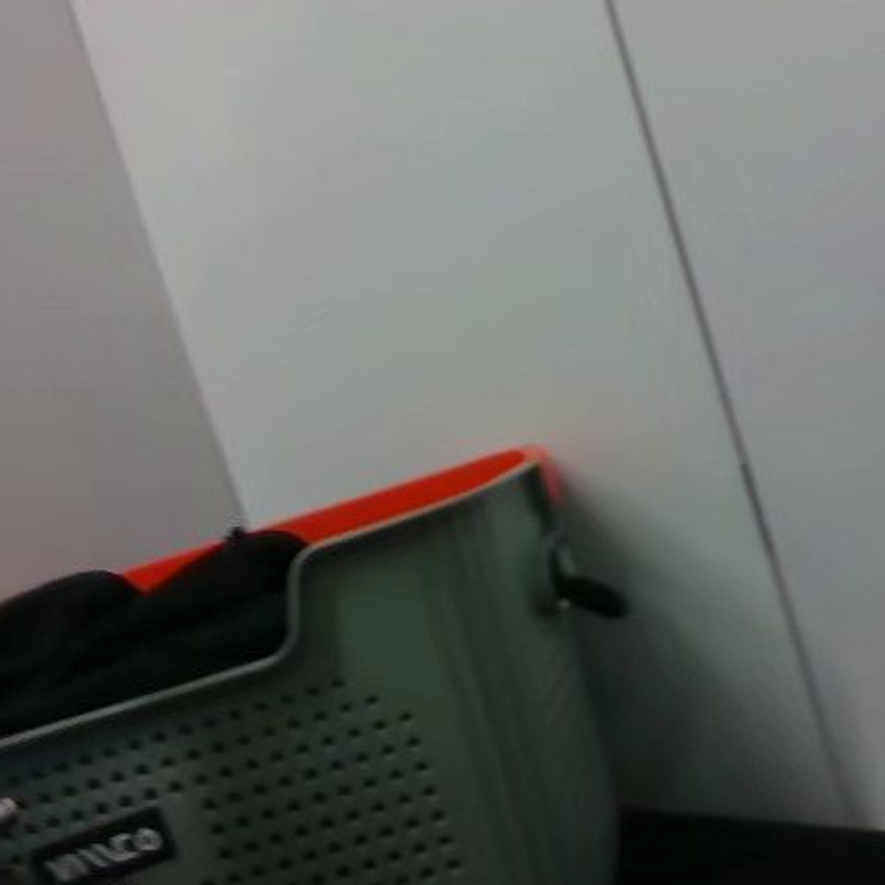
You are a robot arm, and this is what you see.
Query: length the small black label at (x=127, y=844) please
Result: 2.1 in.
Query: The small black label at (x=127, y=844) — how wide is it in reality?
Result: 0.8 in.
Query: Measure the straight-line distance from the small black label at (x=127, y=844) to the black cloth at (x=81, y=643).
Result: 3.1 in.
